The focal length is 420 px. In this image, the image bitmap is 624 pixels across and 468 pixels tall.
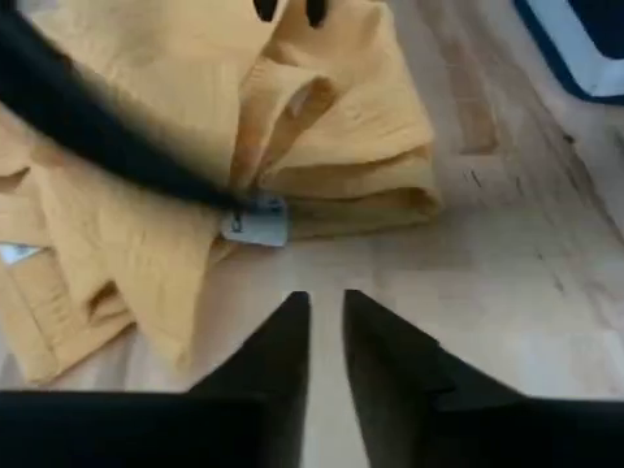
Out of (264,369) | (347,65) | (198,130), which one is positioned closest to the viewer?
(264,369)

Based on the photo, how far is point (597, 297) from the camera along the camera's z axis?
0.205 meters

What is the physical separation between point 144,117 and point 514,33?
316 millimetres

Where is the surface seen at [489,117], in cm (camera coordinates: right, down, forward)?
(11.5, -7.6, 28.6)

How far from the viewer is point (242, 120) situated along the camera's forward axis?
22.2cm

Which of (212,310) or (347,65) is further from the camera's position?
(347,65)

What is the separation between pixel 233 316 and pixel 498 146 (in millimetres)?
192

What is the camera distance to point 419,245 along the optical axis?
0.725ft

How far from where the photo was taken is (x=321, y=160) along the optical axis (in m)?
0.224

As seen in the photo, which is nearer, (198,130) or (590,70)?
(198,130)

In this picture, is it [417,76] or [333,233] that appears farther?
[417,76]

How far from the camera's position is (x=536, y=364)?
18.4 cm

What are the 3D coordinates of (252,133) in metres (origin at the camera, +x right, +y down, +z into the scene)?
(-0.031, -0.052, 0.216)

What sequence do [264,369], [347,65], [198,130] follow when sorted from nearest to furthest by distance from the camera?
[264,369], [198,130], [347,65]

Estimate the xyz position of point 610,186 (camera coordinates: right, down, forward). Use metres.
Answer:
(0.166, -0.027, 0.250)

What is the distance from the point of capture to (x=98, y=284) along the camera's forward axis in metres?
0.177

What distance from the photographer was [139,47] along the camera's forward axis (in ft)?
0.687

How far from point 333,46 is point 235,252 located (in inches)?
6.54

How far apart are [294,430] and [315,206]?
0.559 feet

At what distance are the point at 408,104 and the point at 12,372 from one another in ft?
0.784

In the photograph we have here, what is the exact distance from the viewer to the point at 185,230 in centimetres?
17.8

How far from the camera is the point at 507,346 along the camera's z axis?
0.189 meters

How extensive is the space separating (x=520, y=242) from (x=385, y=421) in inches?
7.09
